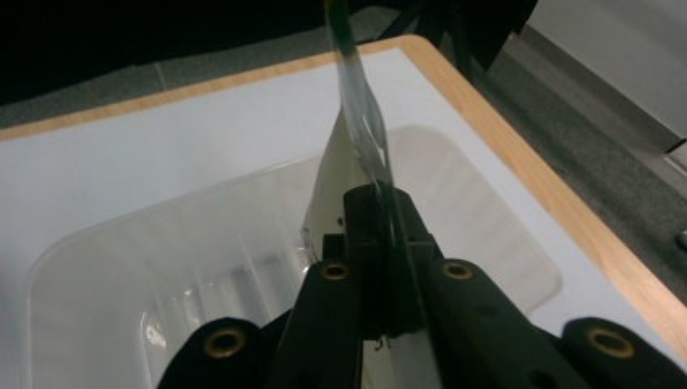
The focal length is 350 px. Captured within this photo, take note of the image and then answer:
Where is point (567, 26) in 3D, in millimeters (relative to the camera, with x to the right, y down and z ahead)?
(873, -650, 1356)

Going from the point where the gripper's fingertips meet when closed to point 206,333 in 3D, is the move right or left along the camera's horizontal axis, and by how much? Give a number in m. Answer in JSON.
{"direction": "left", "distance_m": 0.032}

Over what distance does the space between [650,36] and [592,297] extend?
1.364 m

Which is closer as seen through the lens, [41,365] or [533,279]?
[41,365]

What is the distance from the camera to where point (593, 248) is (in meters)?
0.318

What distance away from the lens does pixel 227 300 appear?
24.4 centimetres

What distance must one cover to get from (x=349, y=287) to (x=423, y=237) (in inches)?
0.82

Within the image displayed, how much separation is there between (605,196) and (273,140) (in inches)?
48.11

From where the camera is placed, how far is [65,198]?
0.915ft

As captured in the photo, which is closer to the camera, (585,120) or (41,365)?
(41,365)

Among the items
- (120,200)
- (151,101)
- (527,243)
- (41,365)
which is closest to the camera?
(41,365)

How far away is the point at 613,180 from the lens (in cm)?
117.5

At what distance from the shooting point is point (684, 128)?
1.208 m

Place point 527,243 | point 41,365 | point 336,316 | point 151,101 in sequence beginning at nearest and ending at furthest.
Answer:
point 336,316 → point 41,365 → point 527,243 → point 151,101

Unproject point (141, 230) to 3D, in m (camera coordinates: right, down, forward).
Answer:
(-0.107, 0.020, 0.186)

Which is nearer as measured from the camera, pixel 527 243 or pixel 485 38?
pixel 527 243

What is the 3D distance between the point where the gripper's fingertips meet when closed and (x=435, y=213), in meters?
0.150

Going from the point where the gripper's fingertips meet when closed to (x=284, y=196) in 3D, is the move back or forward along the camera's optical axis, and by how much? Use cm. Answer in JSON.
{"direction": "forward", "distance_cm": 10.4}

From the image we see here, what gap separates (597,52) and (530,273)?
5.004 ft

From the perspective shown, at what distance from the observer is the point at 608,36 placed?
1.262 m

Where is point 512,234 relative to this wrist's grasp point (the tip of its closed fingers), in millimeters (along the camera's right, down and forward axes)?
(88, 16, 88)

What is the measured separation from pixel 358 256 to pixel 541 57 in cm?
174.2

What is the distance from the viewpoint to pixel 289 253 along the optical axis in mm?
262

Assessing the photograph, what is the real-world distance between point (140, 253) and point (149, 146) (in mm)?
155

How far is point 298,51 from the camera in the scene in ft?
4.333

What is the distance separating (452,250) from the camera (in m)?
0.245

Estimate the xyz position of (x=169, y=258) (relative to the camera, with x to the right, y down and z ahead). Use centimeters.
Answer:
(-10.3, 3.8, 20.9)
